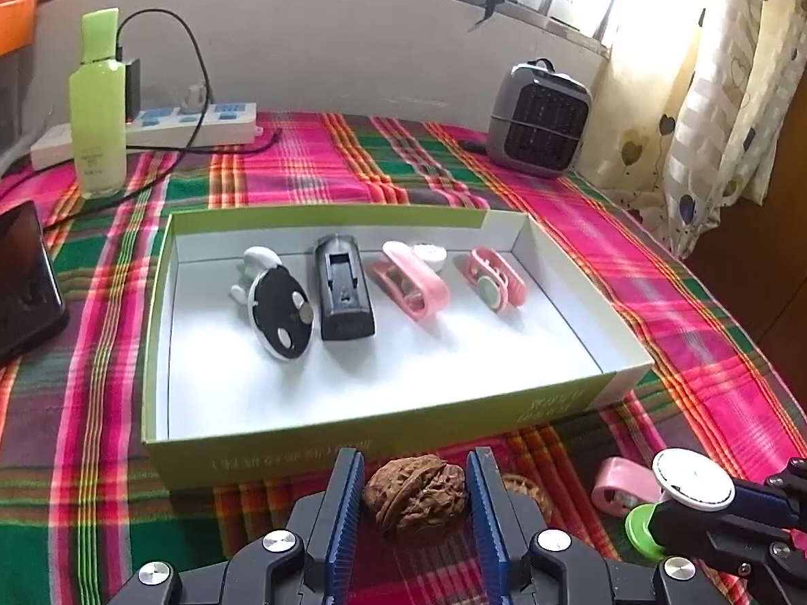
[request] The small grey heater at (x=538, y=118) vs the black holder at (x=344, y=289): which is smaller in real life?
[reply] the black holder
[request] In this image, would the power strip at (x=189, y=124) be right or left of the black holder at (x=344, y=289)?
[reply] left
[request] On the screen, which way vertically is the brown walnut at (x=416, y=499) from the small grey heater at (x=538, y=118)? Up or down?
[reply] down
